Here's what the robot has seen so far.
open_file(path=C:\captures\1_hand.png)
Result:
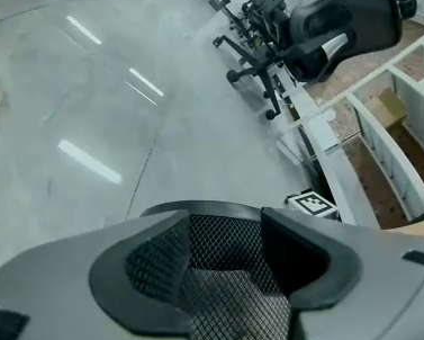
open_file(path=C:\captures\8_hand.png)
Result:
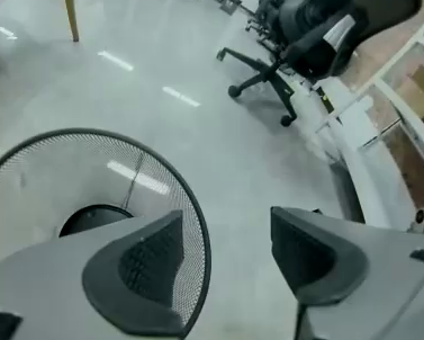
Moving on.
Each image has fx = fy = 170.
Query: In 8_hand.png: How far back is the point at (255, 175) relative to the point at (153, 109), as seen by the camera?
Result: 8.9 centimetres
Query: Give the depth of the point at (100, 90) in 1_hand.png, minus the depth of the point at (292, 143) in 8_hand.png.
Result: -61.7 centimetres
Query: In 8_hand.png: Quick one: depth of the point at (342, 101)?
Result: 158.7 centimetres
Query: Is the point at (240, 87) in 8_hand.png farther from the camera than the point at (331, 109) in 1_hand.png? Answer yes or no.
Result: no
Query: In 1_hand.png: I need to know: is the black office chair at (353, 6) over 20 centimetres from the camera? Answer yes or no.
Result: yes
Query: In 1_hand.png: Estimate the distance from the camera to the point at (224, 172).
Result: 44.9 centimetres
